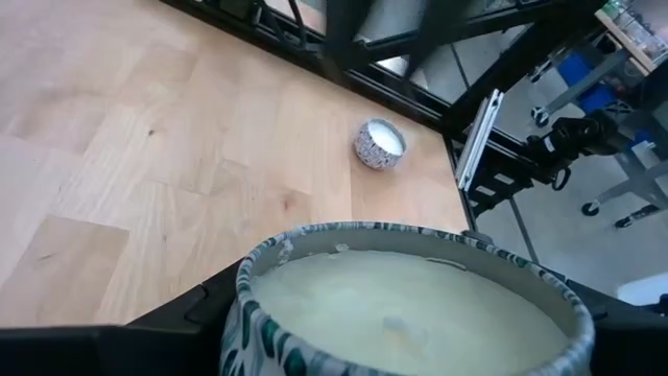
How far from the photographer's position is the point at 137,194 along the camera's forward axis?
0.822 ft

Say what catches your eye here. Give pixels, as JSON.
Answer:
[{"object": "patterned tin", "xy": [406, 312]}]

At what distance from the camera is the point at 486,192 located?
0.665 metres

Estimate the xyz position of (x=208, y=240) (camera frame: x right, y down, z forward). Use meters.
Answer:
(-0.099, 0.038, 0.259)

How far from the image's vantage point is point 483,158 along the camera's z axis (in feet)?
1.961

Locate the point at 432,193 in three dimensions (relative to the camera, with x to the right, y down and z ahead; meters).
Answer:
(0.127, 0.003, 0.449)

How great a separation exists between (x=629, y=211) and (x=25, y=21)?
4657 millimetres

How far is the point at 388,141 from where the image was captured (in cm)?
40.1

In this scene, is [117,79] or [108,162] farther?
[117,79]

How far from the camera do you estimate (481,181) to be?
64.2 cm

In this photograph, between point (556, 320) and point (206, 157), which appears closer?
point (556, 320)

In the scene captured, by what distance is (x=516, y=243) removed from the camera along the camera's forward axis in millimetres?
2137

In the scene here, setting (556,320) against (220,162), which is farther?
(220,162)

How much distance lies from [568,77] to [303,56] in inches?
171.47

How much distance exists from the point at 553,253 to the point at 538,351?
8.913 ft

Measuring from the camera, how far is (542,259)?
2199 millimetres

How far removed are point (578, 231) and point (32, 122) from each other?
3.333 m

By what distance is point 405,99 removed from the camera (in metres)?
0.517
